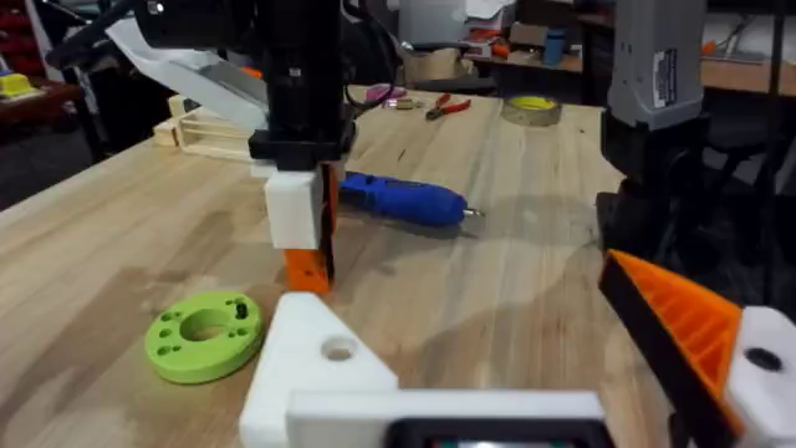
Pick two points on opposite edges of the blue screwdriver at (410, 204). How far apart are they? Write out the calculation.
Actual span: about 4.5 cm
Opposite edges: (407, 221), (415, 182)
Span in pixels = sqrt((415 - 407)^2 + (221 - 182)^2) = 40 px
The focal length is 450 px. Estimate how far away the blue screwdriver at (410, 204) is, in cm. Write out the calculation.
Distance from the camera = focal length * actual span / span in pixels = 450 * 4.5 / 40 = 50.6 cm
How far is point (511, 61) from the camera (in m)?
1.890
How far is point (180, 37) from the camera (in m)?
0.275
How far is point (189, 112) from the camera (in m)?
0.705
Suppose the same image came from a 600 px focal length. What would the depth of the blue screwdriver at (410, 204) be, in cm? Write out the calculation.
Distance from the camera = focal length * actual span / span in pixels = 600 * 4.5 / 40 = 67.5 cm
